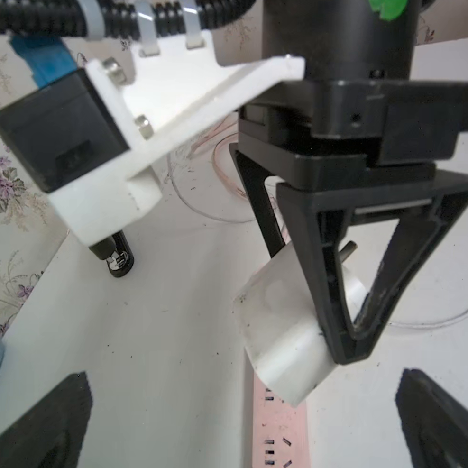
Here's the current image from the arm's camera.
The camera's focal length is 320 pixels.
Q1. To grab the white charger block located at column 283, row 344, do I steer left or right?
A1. Right.

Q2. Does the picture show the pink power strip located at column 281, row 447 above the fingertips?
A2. No.

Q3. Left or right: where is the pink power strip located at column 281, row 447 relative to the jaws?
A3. Right.

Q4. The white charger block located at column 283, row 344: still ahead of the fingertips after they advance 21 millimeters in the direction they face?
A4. Yes.

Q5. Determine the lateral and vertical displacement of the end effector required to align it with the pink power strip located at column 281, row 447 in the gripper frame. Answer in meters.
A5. Right: 0.029 meters and down: 0.192 meters.

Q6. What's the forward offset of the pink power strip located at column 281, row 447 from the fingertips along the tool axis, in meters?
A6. 0.085 meters.

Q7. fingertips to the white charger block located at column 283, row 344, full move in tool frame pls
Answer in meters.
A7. Right: 0.016 meters, down: 0.022 meters and forward: 0.034 meters.

